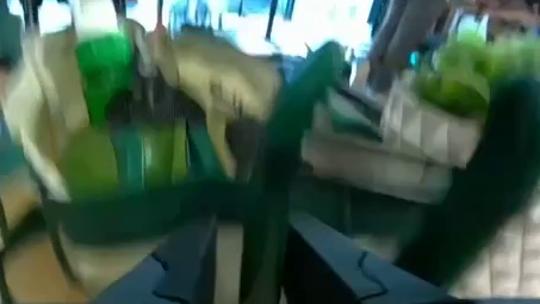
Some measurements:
fingertips to the dark green loop handle @ (268, 204) = 1.6 cm
